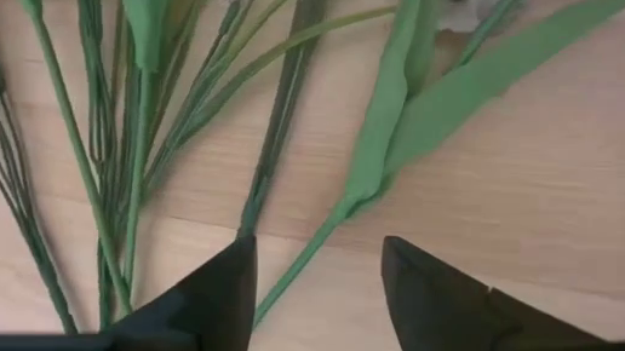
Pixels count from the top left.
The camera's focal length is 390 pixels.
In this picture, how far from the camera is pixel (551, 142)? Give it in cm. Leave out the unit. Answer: 14.1
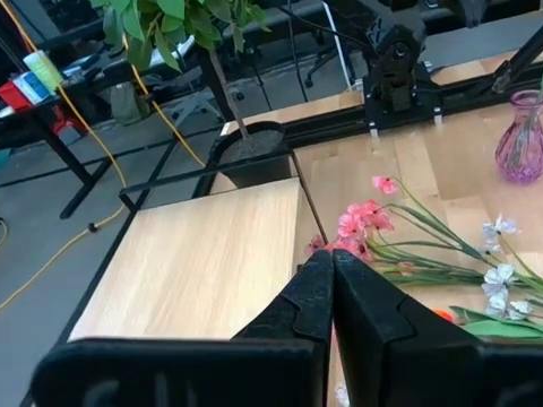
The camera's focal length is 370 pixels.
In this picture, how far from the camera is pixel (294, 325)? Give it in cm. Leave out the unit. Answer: 6.4
